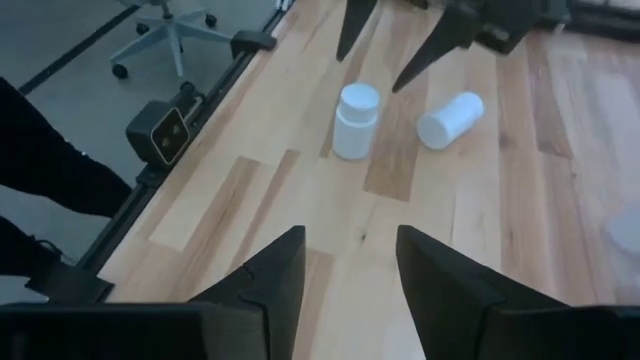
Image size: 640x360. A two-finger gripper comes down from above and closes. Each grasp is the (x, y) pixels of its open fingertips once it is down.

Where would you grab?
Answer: [[419, 114], [479, 146]]

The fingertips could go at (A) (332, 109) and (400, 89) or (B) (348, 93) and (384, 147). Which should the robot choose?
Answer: B

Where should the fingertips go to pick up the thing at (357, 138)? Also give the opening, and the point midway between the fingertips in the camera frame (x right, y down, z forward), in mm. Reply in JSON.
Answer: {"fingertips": [[325, 116], [385, 126]], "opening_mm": 59, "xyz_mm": [33, -59, 317]}

